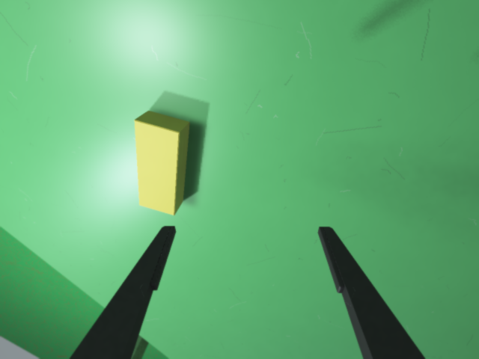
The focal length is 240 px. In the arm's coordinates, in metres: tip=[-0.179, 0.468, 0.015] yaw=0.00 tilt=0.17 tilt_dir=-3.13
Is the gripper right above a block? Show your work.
Block: pixel (161, 161)
Where the gripper would land: (266, 144)
Gap right in the image ≈ -0.094 m
Gap up in the image ≈ -0.012 m
Image right, in the arm's axes = (cos(yaw), sin(yaw)) = (cos(0.00), sin(0.00)) = (1.000, 0.000)
Image up, in the arm's axes = (-sin(yaw), cos(yaw)) = (0.000, 1.000)
Move = gap right × image right + gap up × image up = -0.094 × (1.000, 0.000) + (-0.012) × (0.000, 1.000) = (-0.094, -0.012) m
Target = tip + move = (-0.179, 0.468) + (-0.094, -0.012) = (-0.273, 0.456) m
Length of the move = √((-0.094)² + (-0.012)²) = 0.095 m
Lined up (within 0.02 m)? 0.095 ≥ 0.02, so no
